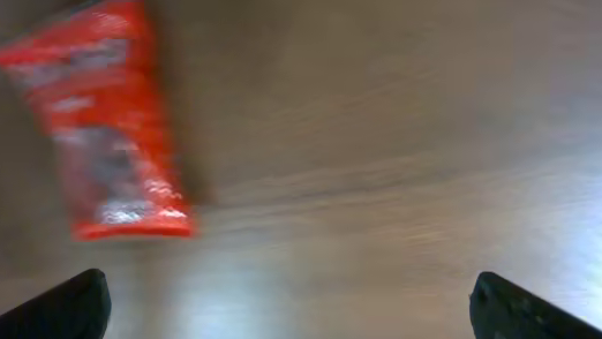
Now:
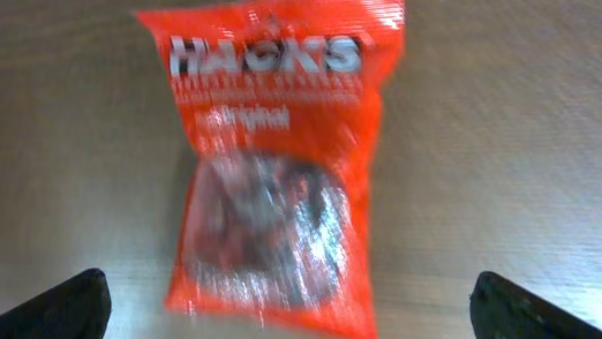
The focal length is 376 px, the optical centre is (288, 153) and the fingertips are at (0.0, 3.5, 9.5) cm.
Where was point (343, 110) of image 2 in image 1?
[121, 88]
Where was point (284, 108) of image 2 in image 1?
[89, 96]
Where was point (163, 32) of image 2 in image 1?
[8, 64]
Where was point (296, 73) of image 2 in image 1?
[88, 72]
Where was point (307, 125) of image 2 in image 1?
[105, 103]
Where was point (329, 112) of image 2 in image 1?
[114, 91]
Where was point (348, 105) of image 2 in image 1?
[123, 84]
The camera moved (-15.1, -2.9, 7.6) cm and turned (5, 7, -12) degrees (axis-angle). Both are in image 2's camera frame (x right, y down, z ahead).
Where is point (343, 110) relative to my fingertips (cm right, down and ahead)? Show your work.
In image 1: (121, 88)
Lens distortion: small
Corrected for the turn = (121, 88) rotated by (-5, -7, 12) degrees = (81, 79)
Shift in x = 81 - 343 = -262 px
Pixels from centre = 81 - 288 = -207 px
Depth = (focal length * move right - pixels from centre * move ahead) / shift = (376 * (-15.1) - (-207) * 7.6) / (-262) = (-5677.6 - (-1573.2)) / (-262) = -4104.4 / (-262) = 15.7 cm
Right of the camera = (x - centre x) * depth / focal length = (343 - 288) * 15.7 / 376 = 2.3 cm
Down from the camera = (y - centre y) * depth / focal length = (110 - 153) * 15.7 / 376 = -1.8 cm
Offset = (right, down, depth) - fingertips = (2.3, -1.8, 15.7) - (0.0, 3.5, 9.5) = (2.3, -5.3, 6.2) cm
Between the fingers? no
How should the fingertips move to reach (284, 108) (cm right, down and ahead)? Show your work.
In image 1: (89, 96)
Lens distortion: small
Corrected for the turn = (89, 96) rotated by (-5, -7, 12) degrees = (44, 79)
Shift in x = 44 - 284 = -240 px
Pixels from centre = 44 - 288 = -244 px
Depth = (focal length * move right - pixels from centre * move ahead) / shift = (376 * (-15.1) - (-244) * 7.6) / (-240) = (-5677.6 - (-1854.4)) / (-240) = -3823.2 / (-240) = 15.9 cm
Right of the camera = (x - centre x) * depth / focal length = (284 - 288) * 15.9 / 376 = -0.2 cm
Down from the camera = (y - centre y) * depth / focal length = (108 - 153) * 15.9 / 376 = -1.9 cm
Offset = (right, down, depth) - fingertips = (-0.2, -1.9, 15.9) - (0.0, 3.5, 9.5) = (-0.2, -5.4, 6.4) cm
Between the fingers? no
